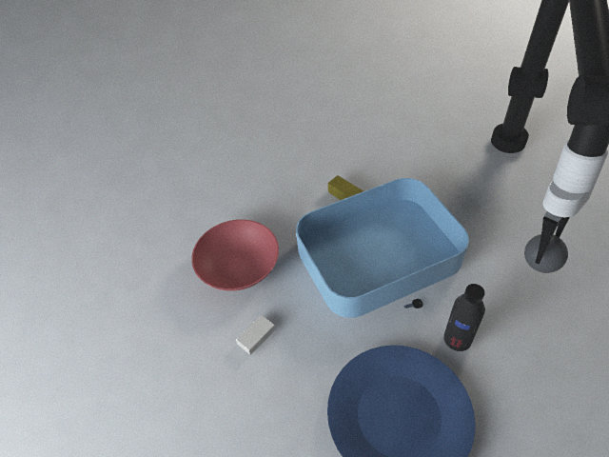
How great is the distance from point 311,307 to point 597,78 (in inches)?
24.22

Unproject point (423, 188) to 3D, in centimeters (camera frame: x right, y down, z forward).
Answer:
(26.3, -8.9, 109.8)

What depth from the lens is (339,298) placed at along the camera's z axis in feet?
3.051

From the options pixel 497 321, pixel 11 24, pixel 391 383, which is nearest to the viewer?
pixel 391 383

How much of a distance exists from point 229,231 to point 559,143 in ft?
2.787

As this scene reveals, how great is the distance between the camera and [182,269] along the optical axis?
1074mm

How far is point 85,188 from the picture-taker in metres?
1.256

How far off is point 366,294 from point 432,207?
293 mm

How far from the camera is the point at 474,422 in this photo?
0.814m

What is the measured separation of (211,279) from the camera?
3.389 ft

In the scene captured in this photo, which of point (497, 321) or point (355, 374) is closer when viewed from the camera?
point (355, 374)

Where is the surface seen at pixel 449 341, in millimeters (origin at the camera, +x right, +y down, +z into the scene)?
(264, 205, 909)

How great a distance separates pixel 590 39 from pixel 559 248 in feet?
1.049

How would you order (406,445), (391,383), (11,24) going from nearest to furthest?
(406,445) < (391,383) < (11,24)

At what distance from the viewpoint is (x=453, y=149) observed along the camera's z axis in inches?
49.76

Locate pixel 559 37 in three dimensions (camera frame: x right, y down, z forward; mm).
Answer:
(797, -595, 1558)

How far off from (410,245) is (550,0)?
545 millimetres

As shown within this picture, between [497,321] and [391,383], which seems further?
[497,321]

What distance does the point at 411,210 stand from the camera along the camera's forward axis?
3.729 feet

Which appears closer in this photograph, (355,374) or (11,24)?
(355,374)

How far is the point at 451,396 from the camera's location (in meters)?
0.851

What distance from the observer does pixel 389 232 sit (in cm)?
110.0

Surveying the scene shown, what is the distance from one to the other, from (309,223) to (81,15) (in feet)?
4.513
